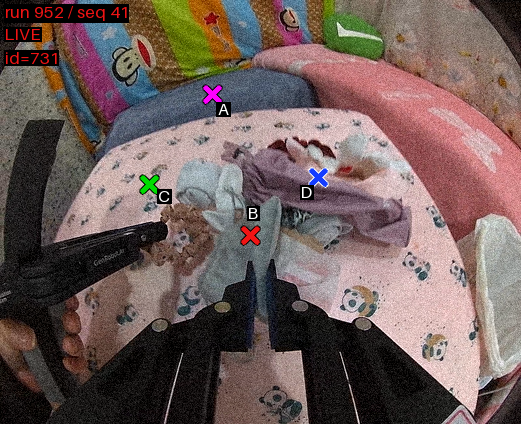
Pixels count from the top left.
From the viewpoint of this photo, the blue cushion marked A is 0.535 metres away.
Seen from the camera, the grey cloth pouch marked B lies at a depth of 0.142 metres.
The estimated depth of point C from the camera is 0.273 metres.
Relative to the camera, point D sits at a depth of 0.134 metres.
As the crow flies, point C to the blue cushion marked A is 0.427 metres.
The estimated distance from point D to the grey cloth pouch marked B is 0.062 metres.
